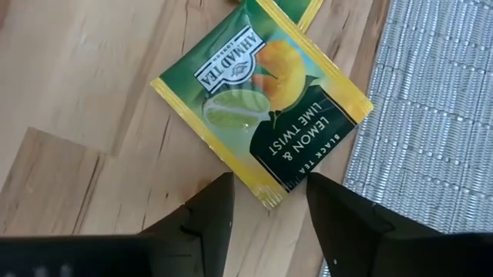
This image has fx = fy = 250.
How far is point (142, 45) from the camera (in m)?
0.11
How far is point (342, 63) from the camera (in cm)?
10.6
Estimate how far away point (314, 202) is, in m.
0.10
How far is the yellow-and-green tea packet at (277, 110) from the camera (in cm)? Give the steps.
True span ≈ 6.9 cm
Edges: (207, 36), (322, 158)
Span in pixels = √((322 − 207)² + (158 − 36)²) = 168 px
Depth = focal length × true span ÷ span in pixels = 250 × 6.9 ÷ 168 = 10.3 cm
